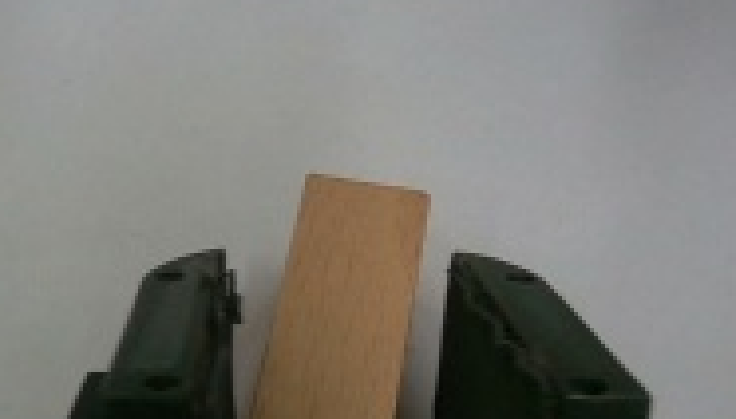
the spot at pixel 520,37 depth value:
0.15 m
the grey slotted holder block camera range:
no grey slotted holder block visible
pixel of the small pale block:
338,341
